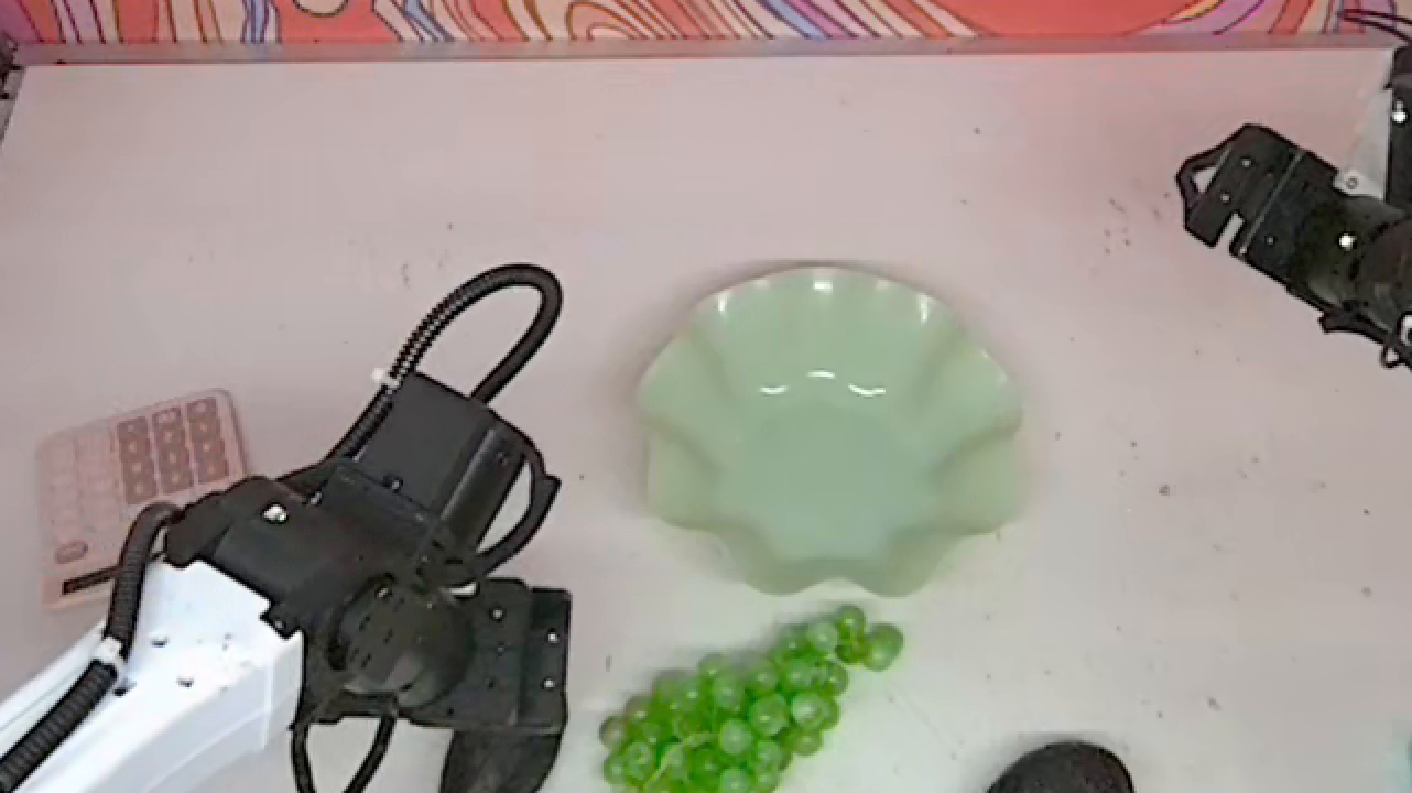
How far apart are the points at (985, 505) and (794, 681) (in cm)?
17.7
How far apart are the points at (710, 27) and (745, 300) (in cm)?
31.9
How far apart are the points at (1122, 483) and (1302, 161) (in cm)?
26.8
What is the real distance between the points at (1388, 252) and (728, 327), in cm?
40.1
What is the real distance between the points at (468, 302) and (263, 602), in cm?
17.0
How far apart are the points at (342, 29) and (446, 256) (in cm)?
24.9
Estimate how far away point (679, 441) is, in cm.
97.2
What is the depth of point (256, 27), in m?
1.263
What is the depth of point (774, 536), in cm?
96.8
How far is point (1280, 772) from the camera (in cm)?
88.3
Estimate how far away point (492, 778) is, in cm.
83.3
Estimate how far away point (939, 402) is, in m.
1.005
